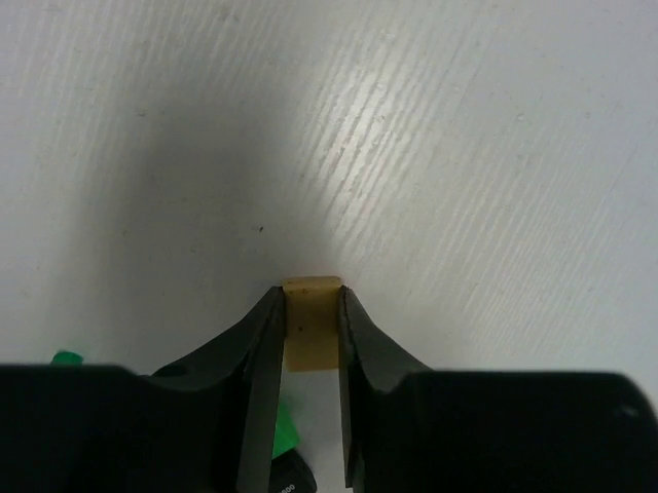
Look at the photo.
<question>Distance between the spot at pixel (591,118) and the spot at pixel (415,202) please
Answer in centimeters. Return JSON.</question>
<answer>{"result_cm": 7.4}</answer>
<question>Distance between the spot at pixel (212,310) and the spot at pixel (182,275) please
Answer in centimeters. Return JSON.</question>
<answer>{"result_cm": 1.7}</answer>
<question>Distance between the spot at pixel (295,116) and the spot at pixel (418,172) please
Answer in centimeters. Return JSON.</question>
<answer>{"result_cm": 4.8}</answer>
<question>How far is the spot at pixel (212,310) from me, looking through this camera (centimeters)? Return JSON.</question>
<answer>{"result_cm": 15.1}</answer>
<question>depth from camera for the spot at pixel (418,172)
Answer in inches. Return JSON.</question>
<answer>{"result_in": 5.8}</answer>
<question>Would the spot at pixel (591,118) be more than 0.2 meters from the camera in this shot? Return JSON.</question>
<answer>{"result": false}</answer>
